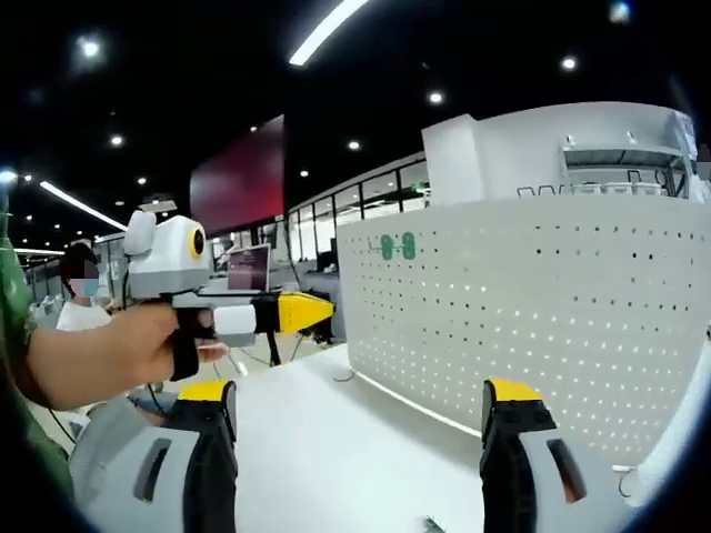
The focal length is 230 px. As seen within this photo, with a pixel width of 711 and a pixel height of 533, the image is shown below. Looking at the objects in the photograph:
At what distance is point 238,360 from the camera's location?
2268 millimetres

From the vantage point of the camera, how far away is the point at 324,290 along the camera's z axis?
2775mm

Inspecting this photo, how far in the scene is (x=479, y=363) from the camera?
29.4cm

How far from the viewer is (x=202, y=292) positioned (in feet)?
0.597

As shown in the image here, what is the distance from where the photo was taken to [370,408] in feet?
1.391

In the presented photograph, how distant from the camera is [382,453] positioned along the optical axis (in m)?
0.297

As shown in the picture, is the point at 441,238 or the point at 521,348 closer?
the point at 521,348

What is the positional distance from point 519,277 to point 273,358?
37.36 inches

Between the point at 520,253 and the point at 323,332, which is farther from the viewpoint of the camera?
the point at 323,332

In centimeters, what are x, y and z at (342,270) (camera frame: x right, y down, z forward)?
(-3.9, -1.1, 54.1)

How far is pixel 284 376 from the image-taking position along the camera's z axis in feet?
1.845

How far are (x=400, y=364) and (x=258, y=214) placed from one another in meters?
0.590

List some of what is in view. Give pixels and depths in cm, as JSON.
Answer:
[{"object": "big dark red wall panel", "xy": [236, 178], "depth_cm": 69.8}, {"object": "laptop", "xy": [250, 268], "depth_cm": 84.9}, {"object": "white tabletop", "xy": [322, 433], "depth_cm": 35.4}]

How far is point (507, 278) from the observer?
0.250m

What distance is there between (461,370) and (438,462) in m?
0.155

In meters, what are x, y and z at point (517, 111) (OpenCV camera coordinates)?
(1.834, -1.905, 1.760)

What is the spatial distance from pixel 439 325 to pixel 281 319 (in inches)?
10.22

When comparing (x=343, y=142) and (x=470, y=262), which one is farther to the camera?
(x=343, y=142)
